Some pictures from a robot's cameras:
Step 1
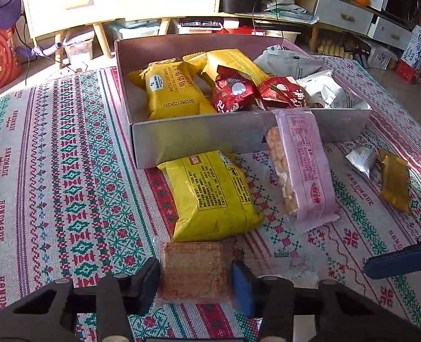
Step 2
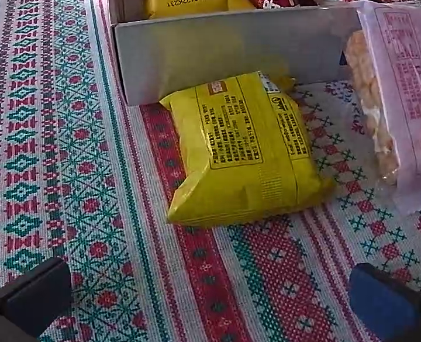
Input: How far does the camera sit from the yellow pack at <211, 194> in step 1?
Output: ~16.9 cm.
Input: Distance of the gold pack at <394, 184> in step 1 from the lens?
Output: ~22.7 cm.
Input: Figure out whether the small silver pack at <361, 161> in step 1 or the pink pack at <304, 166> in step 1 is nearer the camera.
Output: The pink pack.
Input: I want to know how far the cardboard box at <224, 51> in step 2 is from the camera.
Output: ~19.5 cm.
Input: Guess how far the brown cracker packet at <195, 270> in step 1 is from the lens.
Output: ~13.5 cm.
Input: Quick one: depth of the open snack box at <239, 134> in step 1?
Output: ~22.0 cm.
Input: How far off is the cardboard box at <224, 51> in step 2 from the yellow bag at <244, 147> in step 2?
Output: ~6.2 cm.
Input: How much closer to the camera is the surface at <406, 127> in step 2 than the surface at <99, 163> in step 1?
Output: 5.8 cm.
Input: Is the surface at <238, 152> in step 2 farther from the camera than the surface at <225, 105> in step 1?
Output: No.
